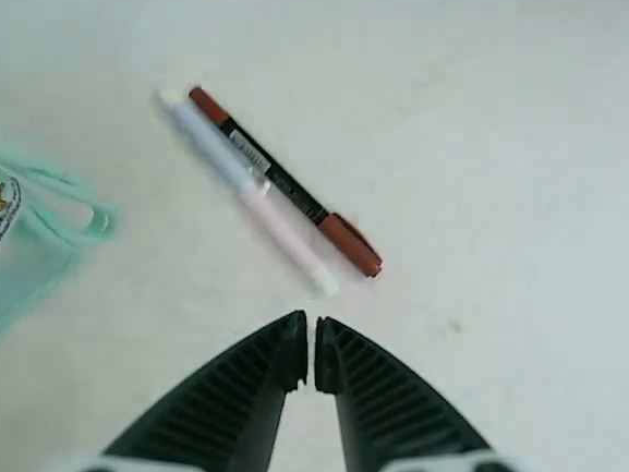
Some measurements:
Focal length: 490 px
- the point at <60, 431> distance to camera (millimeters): 251
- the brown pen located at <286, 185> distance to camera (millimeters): 287
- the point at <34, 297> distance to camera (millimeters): 263
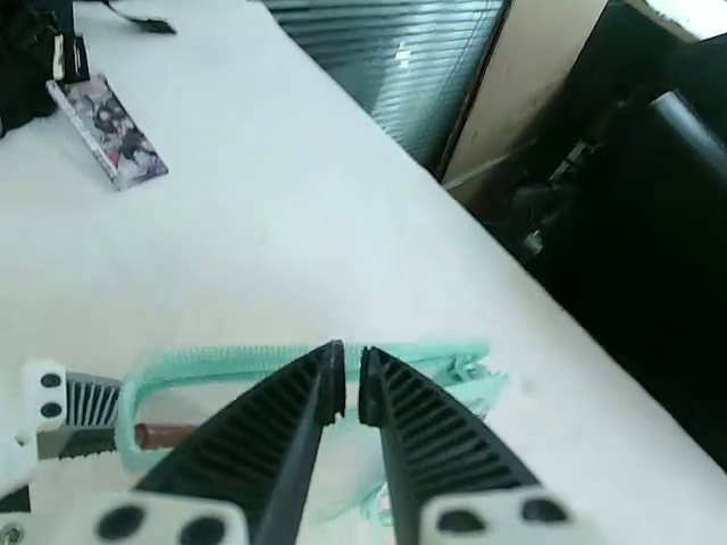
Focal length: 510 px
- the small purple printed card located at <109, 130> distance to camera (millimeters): 423
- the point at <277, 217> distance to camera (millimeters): 460
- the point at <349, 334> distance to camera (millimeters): 410
